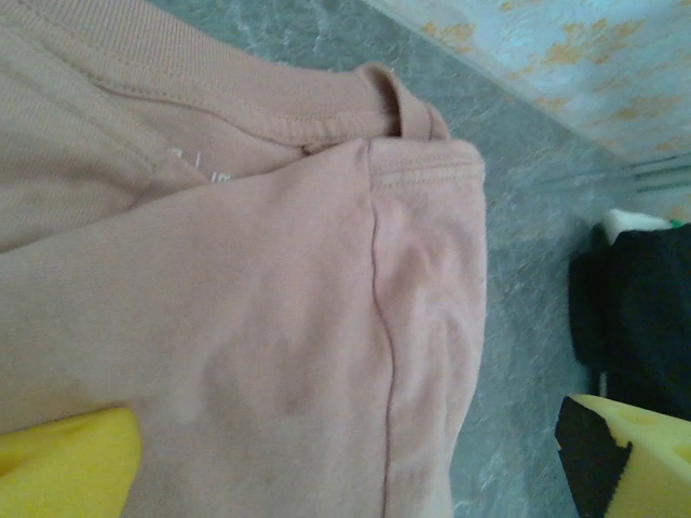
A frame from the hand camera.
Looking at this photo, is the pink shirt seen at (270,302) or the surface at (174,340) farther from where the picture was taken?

the pink shirt seen at (270,302)

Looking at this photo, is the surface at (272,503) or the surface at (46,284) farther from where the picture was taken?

the surface at (272,503)

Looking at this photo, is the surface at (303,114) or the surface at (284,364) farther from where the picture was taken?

the surface at (303,114)

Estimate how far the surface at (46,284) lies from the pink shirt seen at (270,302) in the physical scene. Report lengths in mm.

about 54 mm

